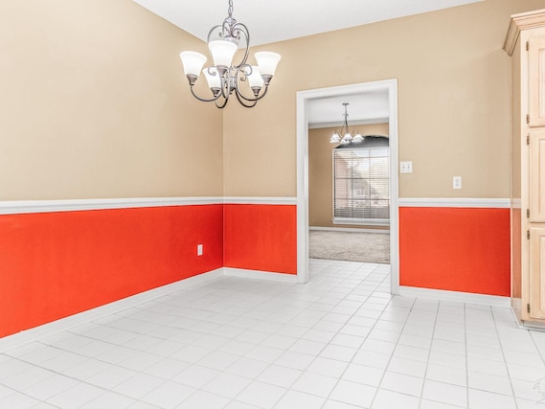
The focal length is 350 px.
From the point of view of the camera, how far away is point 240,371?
1.98 metres

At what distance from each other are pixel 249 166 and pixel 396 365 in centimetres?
278

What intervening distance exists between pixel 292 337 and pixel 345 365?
490 mm

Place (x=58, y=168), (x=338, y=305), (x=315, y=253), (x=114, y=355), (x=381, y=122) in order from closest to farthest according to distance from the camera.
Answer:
(x=114, y=355), (x=58, y=168), (x=338, y=305), (x=315, y=253), (x=381, y=122)

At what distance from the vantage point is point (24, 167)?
2396 millimetres

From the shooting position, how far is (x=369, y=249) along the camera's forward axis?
5960mm

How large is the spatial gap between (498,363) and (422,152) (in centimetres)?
195

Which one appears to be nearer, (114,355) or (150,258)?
(114,355)

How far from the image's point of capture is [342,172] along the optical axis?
8638 mm

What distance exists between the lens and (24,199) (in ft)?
7.87

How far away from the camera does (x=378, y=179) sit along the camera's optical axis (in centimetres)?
829

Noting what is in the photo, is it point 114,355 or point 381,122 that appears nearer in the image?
point 114,355

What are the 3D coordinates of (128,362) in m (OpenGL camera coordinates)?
(-0.84, -0.92, -2.09)

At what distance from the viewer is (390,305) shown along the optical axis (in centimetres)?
314

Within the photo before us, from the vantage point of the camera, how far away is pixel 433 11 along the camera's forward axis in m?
3.31

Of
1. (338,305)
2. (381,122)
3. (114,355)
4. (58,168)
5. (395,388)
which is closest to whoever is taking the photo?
(395,388)

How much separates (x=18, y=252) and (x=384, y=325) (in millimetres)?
2590

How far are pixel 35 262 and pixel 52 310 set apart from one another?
1.22ft

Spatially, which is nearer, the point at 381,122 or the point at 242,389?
the point at 242,389

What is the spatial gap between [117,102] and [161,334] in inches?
76.2

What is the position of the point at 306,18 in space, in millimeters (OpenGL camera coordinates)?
(332, 1831, -3488)

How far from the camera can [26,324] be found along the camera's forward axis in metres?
2.40

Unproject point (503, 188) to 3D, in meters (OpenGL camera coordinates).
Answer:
(2.02, 0.14, -3.06)
